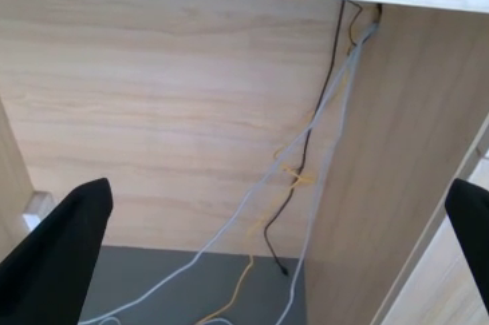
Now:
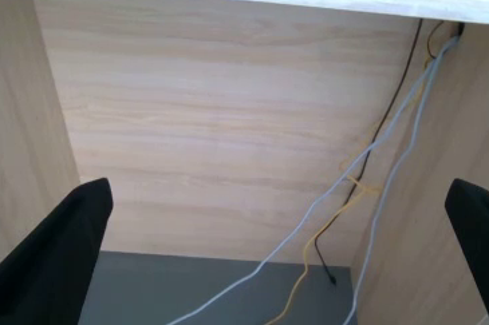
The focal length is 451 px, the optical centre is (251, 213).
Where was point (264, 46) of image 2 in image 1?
[191, 35]
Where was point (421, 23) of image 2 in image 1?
[343, 9]
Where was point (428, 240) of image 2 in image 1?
[352, 227]
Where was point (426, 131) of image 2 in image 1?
[353, 120]
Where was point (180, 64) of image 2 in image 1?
[111, 54]
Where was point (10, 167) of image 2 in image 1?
out of view
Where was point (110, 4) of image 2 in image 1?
out of view
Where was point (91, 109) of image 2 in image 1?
[29, 98]
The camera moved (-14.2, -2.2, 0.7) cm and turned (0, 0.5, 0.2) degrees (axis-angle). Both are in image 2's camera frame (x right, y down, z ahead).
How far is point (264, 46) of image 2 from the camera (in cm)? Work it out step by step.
Same point in image 1: (191, 35)
Lens distortion: small
With the camera's turn undone = (191, 35) rotated by (0, -0.5, -0.2) degrees = (186, 35)
Disparity in x = 186 - 264 = -78 px
Pixels from centre = 186 - 251 = -65 px
Depth = (focal length * move right - pixels from centre * move ahead) / disparity = (451 * (-14.2) - (-65) * 0.7) / (-78) = (-6404.2 - (-45.5)) / (-78) = -6358.7 / (-78) = 81.5 cm
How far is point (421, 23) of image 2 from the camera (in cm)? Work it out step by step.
Same point in image 1: (343, 9)
Lens distortion: small
With the camera's turn undone = (343, 9) rotated by (0, -0.5, -0.2) degrees = (338, 9)
Disparity in x = 338 - 421 = -83 px
Pixels from centre = 338 - 251 = 87 px
Depth = (focal length * move right - pixels from centre * move ahead) / disparity = (451 * (-14.2) - 87 * 0.7) / (-83) = (-6404.2 - 60.9) / (-83) = -6465.1 / (-83) = 77.9 cm
